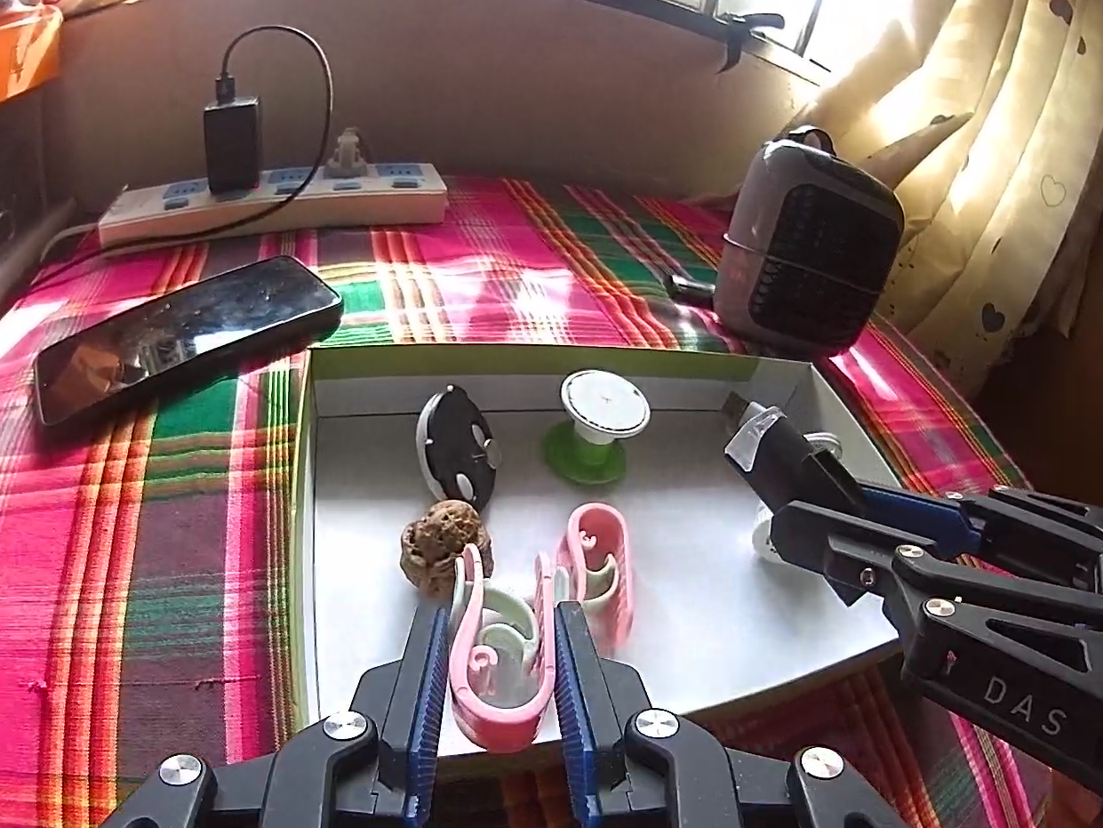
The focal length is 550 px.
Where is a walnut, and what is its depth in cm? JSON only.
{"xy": [449, 527], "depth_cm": 15.4}
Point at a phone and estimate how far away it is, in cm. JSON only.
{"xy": [275, 307], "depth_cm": 24.8}
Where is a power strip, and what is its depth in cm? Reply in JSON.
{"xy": [389, 194], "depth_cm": 33.6}
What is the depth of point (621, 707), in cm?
8.4
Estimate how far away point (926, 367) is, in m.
0.387
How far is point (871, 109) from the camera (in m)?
0.392
